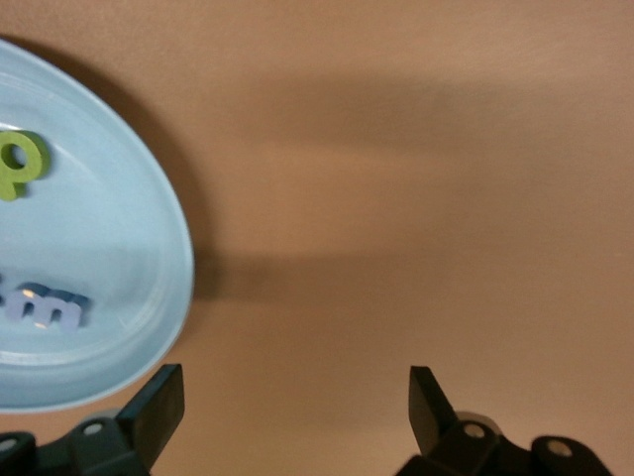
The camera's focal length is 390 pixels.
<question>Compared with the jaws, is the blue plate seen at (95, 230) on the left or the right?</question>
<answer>Left.</answer>
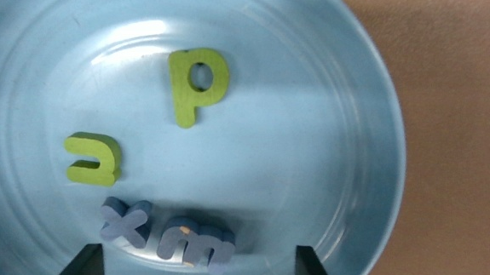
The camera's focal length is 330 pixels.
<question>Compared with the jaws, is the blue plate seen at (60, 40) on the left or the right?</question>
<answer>Left.</answer>
